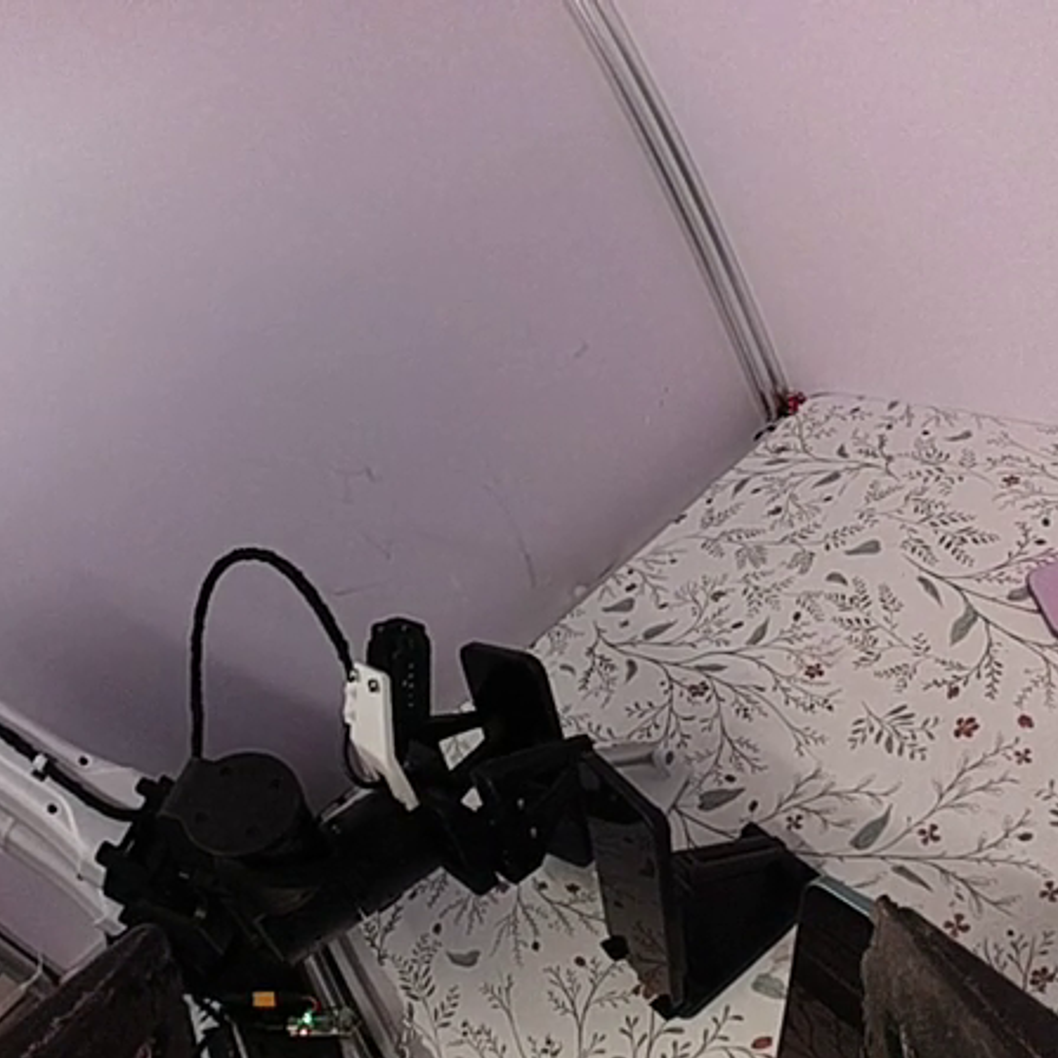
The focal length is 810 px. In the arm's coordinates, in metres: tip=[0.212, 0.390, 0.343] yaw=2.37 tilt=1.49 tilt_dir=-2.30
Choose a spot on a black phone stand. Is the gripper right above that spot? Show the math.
Black phone stand: pixel (723, 915)
Where the gripper would land: below the image
Gap right in the image ≈ -0.035 m
Gap up in the image ≈ 0.202 m
Image right, in the arm's axes = (cos(yaw), sin(yaw)) = (cos(2.37), sin(2.37)) = (-0.717, 0.697)
Image up, in the arm's axes = (-sin(yaw), cos(yaw)) = (-0.697, -0.717)
Move = gap right × image right + gap up × image up = -0.035 × (-0.717, 0.697) + 0.202 × (-0.697, -0.717) = (-0.116, -0.169) m
Target = tip + move = (0.212, 0.390) + (-0.116, -0.169) = (0.096, 0.221) m
Distance to move = √((-0.116)² + (-0.169)²) = 0.205 m
Lined up (within 0.02 m)? 0.205 ≥ 0.02, so no
